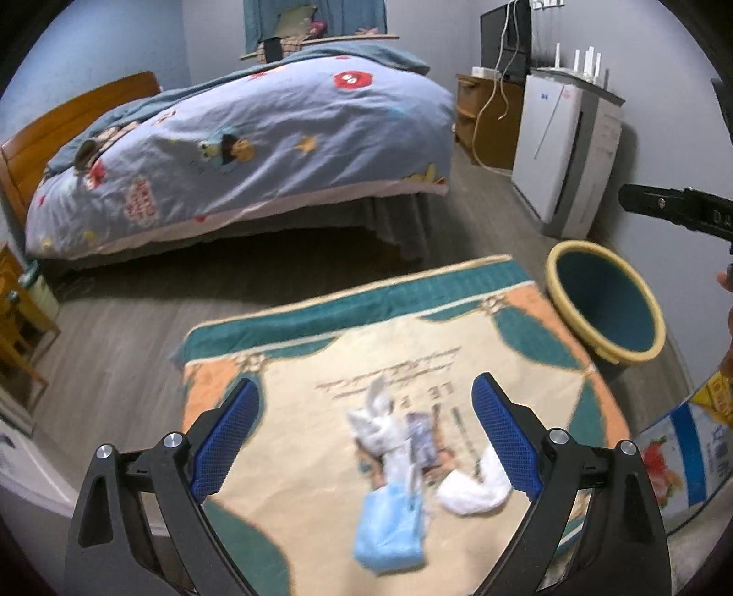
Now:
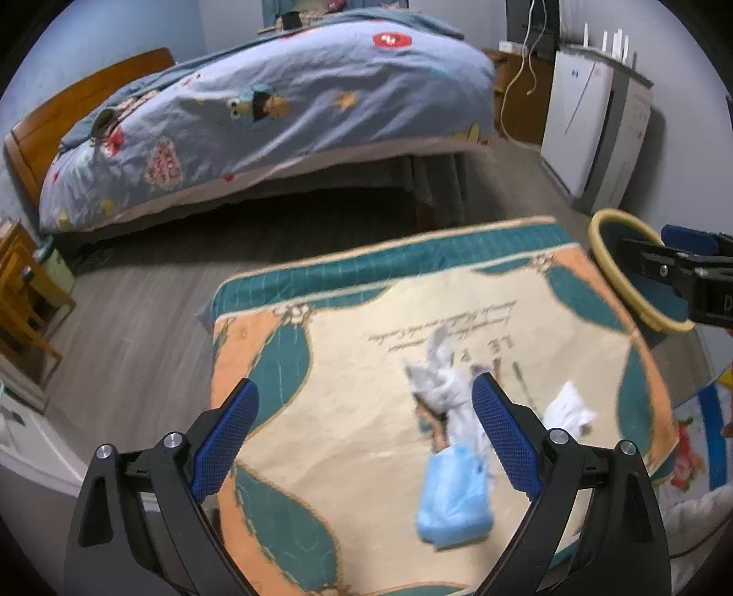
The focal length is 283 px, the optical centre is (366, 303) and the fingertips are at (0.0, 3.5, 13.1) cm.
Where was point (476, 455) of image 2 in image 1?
[407, 495]
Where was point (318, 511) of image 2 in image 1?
[273, 536]
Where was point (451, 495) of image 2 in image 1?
[383, 528]
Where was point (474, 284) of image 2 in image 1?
[419, 332]
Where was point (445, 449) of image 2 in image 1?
[380, 488]
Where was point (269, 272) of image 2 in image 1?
[231, 321]
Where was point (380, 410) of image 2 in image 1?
[324, 452]
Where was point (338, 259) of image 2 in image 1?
[292, 310]
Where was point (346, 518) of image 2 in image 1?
[296, 543]
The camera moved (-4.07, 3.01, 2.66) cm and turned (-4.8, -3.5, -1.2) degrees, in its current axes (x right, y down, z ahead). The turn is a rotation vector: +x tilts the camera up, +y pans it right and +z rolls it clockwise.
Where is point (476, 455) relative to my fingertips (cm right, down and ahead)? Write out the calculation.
In image 1: (407, 495)
Lens distortion: too large to triangulate
Estimated depth ≈ 18.8 cm
Right of the camera ≈ 8.7 cm
Down from the camera ≈ 12.1 cm
Offset = (right, down, depth) - fingertips = (8.7, 12.1, 18.8) - (0.0, 3.5, 13.1) = (8.7, 8.6, 5.7) cm
Between the fingers? no
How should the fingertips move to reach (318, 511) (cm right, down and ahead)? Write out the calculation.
In image 1: (273, 536)
Lens distortion: too large to triangulate
Estimated depth ≈ 18.3 cm
Right of the camera ≈ -4.0 cm
Down from the camera ≈ 17.1 cm
Offset = (right, down, depth) - fingertips = (-4.0, 17.1, 18.3) - (0.0, 3.5, 13.1) = (-4.0, 13.6, 5.2) cm
Between the fingers? no
